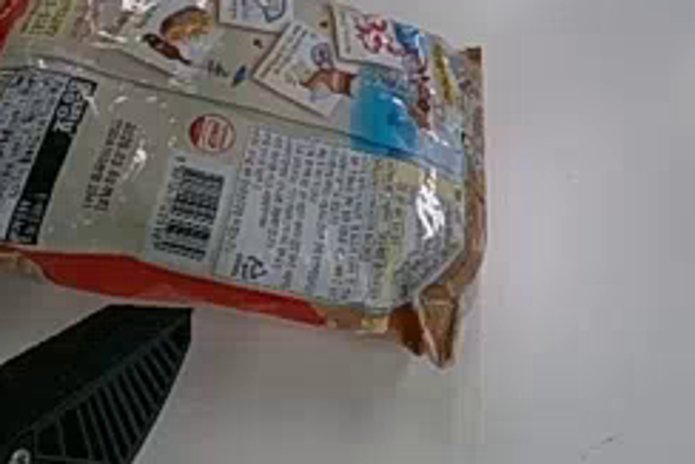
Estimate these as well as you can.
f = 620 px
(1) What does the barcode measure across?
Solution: 17 mm
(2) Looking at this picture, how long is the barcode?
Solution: 28 mm
